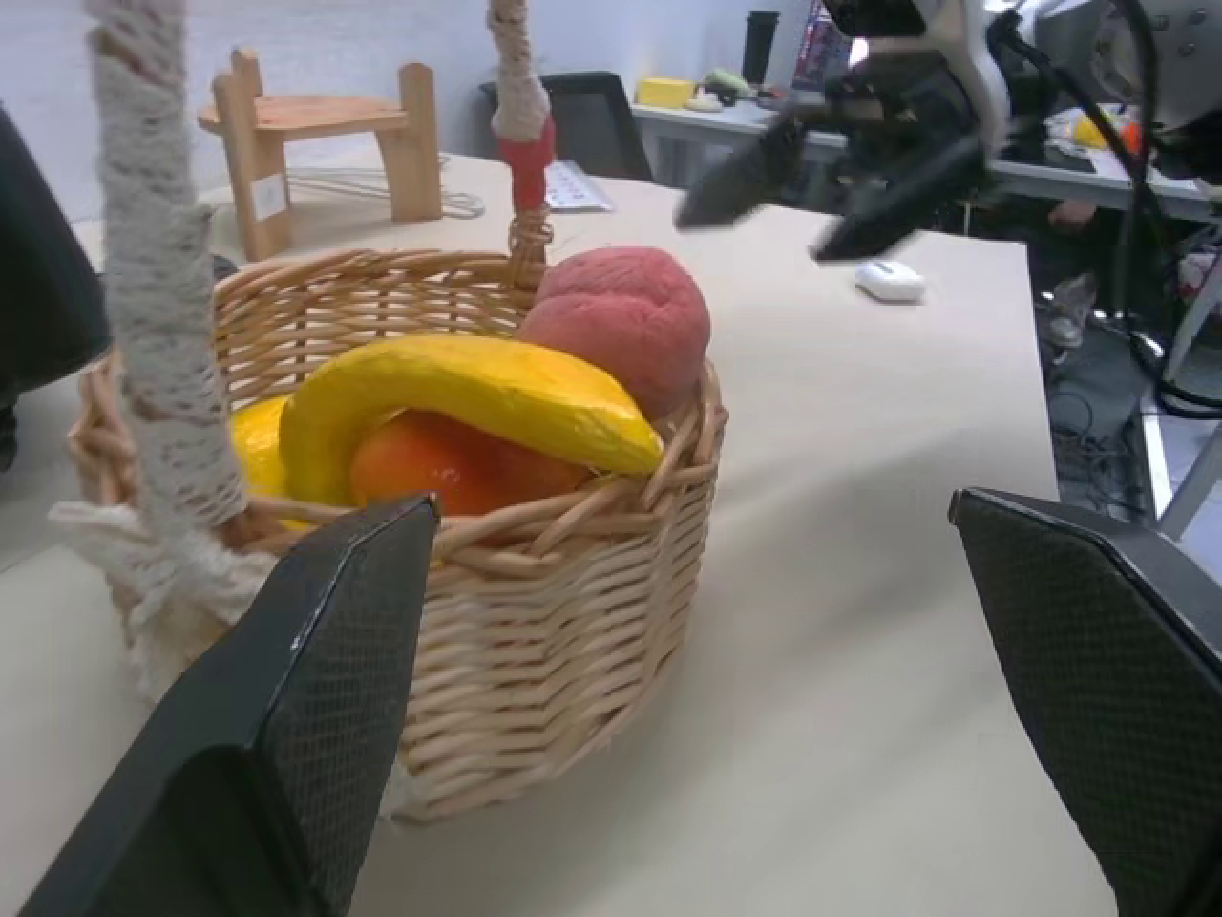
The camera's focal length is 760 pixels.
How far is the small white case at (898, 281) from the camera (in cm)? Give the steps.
Physical size ~ 5.3 cm
Edge pixels: (854, 278), (924, 284)
Apparent size = sqrt((924 - 854)**2 + (284 - 278)**2) = 70 px
Distance from the camera = focal length * physical size / apparent size = 760 * 5.3 / 70 = 57.5 cm
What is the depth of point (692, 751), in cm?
23.8
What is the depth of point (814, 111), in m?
0.301
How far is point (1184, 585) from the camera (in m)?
0.066
